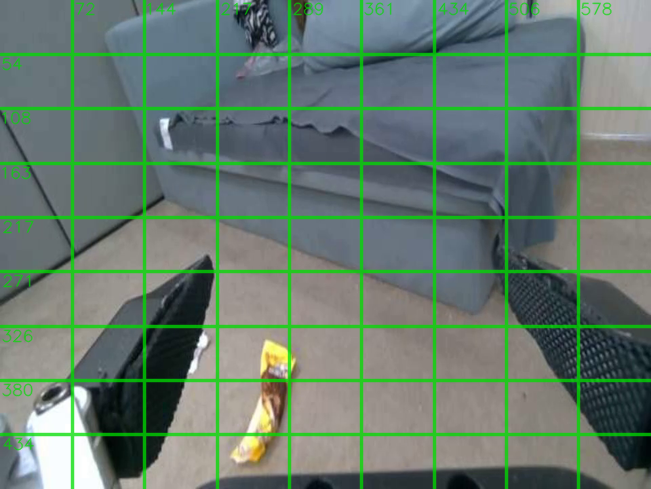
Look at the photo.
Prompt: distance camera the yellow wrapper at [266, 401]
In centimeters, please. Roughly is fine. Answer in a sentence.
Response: The camera is separated from the yellow wrapper at [266, 401] by 61 cm.

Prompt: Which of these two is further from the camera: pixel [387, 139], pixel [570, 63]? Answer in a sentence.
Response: Of pixel [387, 139] and pixel [570, 63], the more distant from the viewpoint is pixel [570, 63].

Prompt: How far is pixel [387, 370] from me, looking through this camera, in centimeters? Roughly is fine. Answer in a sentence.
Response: The range from the camera to pixel [387, 370] is 66 cm.

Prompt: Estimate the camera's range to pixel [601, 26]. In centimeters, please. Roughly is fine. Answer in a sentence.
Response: From the viewpoint of this photo, pixel [601, 26] is 97 cm away.

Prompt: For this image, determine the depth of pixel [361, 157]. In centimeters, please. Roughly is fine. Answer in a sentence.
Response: In camera coordinates, pixel [361, 157] has a depth of 68 cm.

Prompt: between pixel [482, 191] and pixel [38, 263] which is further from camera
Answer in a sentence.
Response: Of pixel [482, 191] and pixel [38, 263], the more distant from the viewpoint is pixel [38, 263].

